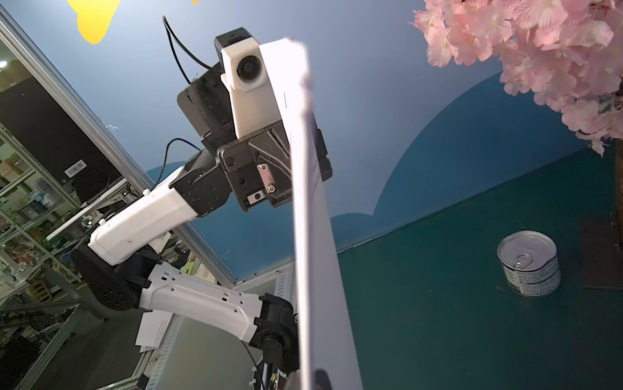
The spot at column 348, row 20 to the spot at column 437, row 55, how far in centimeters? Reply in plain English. The Euclidean distance from the spot at column 348, row 20 to the spot at column 437, row 55 measures 33.5 centimetres.
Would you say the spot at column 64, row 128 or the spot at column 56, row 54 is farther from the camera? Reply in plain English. Depth comparison of the spot at column 64, row 128 and the spot at column 56, row 54: the farther is the spot at column 64, row 128.
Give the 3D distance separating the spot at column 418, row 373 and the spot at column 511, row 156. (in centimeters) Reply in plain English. A straight line from the spot at column 418, row 373 to the spot at column 511, row 156 would be 48.6 centimetres long.
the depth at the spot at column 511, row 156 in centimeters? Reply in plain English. The camera depth at the spot at column 511, row 156 is 73.3 centimetres.
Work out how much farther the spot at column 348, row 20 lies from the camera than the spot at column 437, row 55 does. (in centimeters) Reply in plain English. The distance from the camera to the spot at column 348, row 20 minus the distance to the spot at column 437, row 55 comes out to 28.0 centimetres.
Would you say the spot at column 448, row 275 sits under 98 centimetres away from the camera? yes
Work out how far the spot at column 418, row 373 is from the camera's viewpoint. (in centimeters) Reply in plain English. The spot at column 418, row 373 sits 52.1 centimetres from the camera.
